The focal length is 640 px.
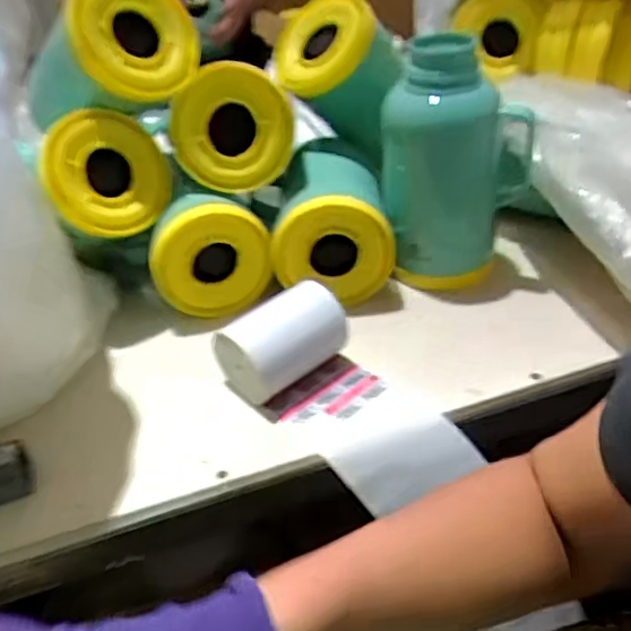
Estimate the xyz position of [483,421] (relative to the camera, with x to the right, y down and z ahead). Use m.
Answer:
(0.168, 0.106, 0.637)

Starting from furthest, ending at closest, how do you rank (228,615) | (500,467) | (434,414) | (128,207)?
(128,207) > (434,414) > (500,467) > (228,615)

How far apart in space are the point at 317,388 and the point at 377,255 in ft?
0.579

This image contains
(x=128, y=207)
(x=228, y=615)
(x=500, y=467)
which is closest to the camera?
(x=228, y=615)

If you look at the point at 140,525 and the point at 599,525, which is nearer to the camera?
the point at 599,525

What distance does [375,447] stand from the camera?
1.878 feet

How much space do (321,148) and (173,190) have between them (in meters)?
0.181

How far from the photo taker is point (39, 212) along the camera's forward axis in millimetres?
573

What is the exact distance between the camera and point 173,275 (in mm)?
685

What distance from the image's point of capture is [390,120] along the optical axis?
0.699 m

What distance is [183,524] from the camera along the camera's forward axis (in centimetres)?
56.3

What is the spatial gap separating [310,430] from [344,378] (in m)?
0.076

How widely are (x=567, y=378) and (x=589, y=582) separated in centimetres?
26.9

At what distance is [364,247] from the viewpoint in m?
0.707

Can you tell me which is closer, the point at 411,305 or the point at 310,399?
the point at 310,399

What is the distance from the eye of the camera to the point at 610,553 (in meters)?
0.374

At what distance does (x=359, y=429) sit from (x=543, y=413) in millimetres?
198

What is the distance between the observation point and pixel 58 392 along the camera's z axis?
65.8 centimetres

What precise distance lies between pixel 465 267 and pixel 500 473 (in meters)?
0.387

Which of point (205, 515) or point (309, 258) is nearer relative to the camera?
point (205, 515)

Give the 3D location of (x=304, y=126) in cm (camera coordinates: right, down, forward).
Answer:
(-1.9, -33.0, 110.9)

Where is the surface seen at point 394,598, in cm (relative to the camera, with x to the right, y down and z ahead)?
(3.9, 14.2, 32.0)

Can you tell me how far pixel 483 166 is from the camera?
77.4cm
